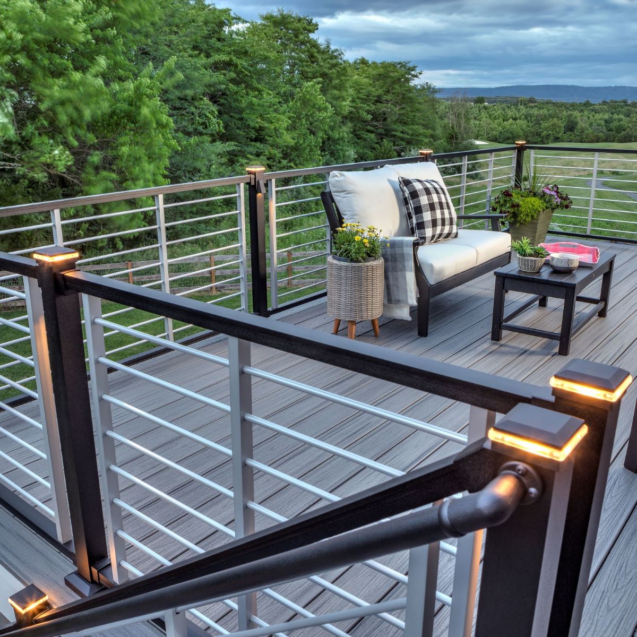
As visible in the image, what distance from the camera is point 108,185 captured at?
1081 cm

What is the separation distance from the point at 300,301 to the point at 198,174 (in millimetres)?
9924

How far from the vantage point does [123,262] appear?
35.8 feet

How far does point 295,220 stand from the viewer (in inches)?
623

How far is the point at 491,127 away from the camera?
18.0 m

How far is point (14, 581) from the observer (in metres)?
1.90

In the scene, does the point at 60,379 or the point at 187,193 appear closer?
the point at 60,379

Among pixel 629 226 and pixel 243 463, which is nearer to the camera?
pixel 243 463

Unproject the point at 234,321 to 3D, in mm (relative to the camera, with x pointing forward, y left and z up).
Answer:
(1036, 139, -5)

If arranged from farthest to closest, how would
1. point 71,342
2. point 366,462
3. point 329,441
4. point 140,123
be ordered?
1. point 140,123
2. point 329,441
3. point 71,342
4. point 366,462

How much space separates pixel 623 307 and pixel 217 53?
40.1 feet

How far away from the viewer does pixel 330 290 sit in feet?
11.7

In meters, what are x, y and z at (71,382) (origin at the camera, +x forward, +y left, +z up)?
(1.53, 0.60, -0.16)

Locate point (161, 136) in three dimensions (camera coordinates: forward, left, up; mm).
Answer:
(11156, 2799, 3242)

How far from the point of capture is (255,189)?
11.9 feet

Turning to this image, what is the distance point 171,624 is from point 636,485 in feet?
5.38

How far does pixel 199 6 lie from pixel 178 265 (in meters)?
5.98

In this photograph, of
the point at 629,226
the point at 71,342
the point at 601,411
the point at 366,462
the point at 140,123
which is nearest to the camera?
the point at 601,411

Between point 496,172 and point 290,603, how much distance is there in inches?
790

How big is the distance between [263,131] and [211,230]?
122 inches

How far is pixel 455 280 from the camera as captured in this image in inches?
149

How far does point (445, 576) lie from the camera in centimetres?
173

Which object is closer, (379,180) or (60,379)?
(60,379)
